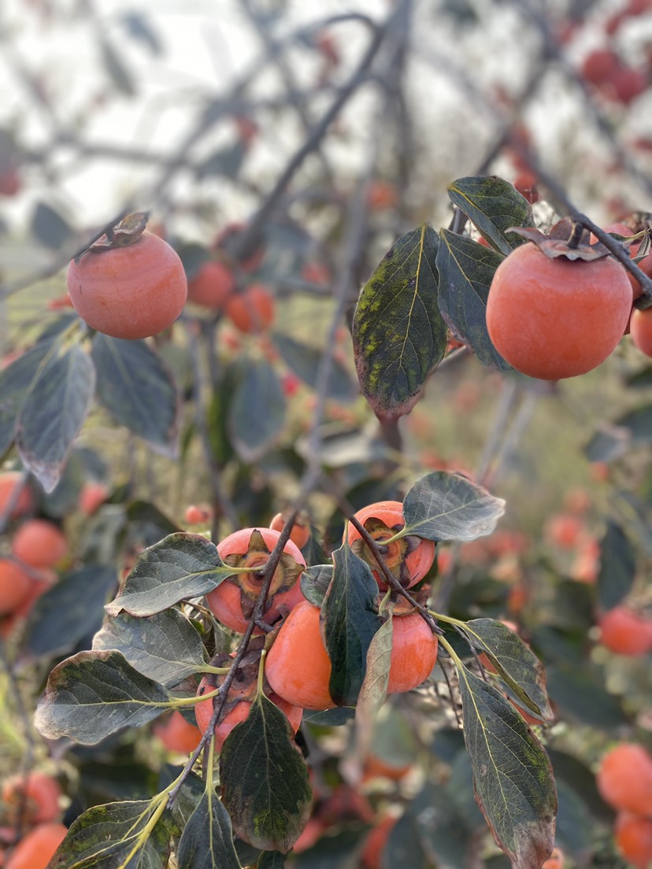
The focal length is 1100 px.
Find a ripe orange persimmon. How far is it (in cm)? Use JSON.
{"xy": [557, 311], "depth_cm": 50.2}
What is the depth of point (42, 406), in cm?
72.8
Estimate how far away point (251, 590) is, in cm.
55.1
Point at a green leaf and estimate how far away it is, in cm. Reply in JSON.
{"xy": [400, 326], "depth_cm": 57.0}
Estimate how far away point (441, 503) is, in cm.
58.2
